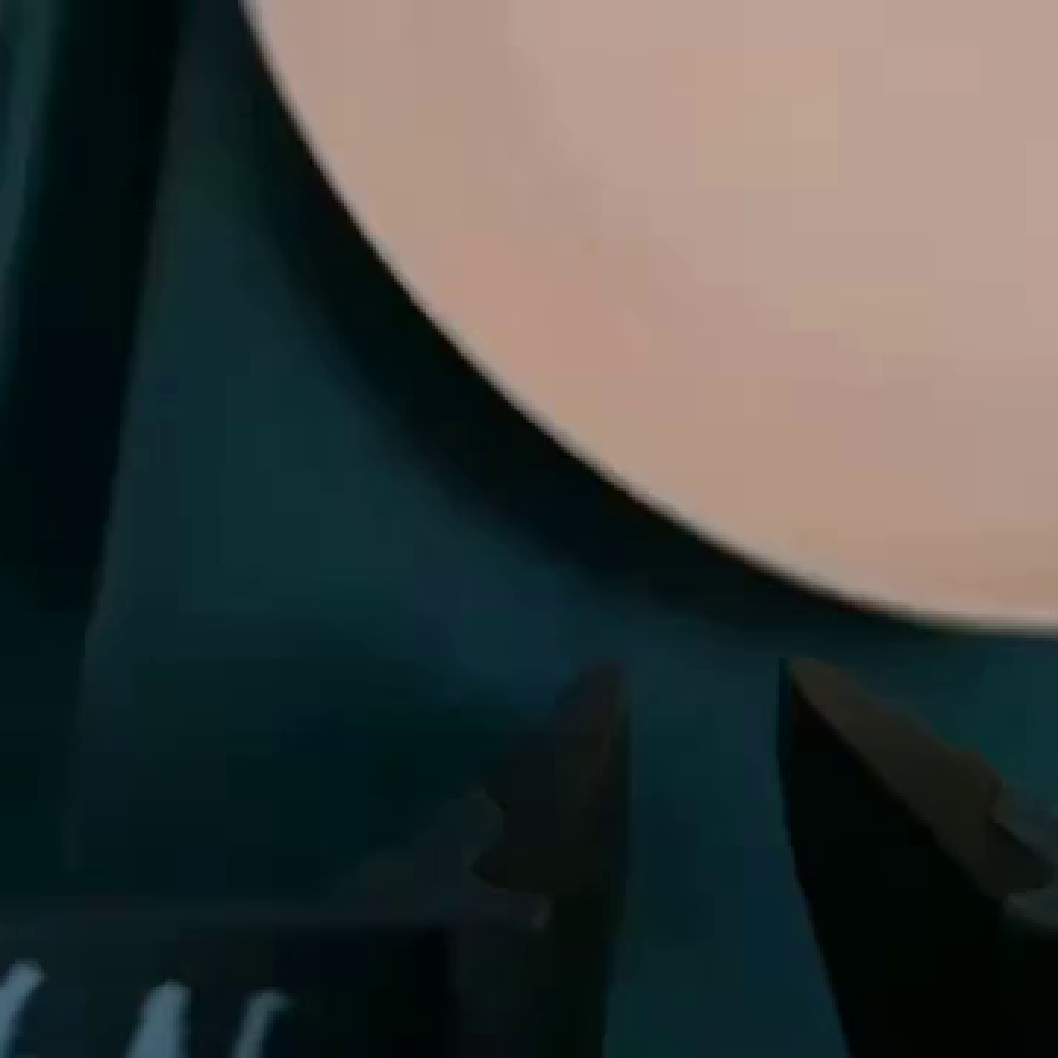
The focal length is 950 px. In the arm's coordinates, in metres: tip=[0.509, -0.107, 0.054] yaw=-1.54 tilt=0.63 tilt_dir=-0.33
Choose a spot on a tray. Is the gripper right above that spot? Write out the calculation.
Tray: at (260, 568)
Where the gripper would land: (606, 707)
Error right in the image ~ -0.052 m
Error up in the image ~ 0.019 m
Image right, in the arm's axes = (cos(yaw), sin(yaw)) = (cos(-1.54), sin(-1.54)) = (0.031, -1.000)
Image up, in the arm's axes = (-sin(yaw), cos(yaw)) = (1.000, 0.031)
Move = error right * image right + error up * image up = -0.052 * (0.031, -1.000) + 0.019 * (1.000, 0.031) = (0.017, 0.053) m
Target = tip + move = (0.509, -0.107) + (0.017, 0.053) = (0.526, -0.054) m
Distance to move = sqrt(0.017**2 + 0.053**2) = 0.056 m
Lined up (within 0.02 m)? 0.056 >= 0.02, so no
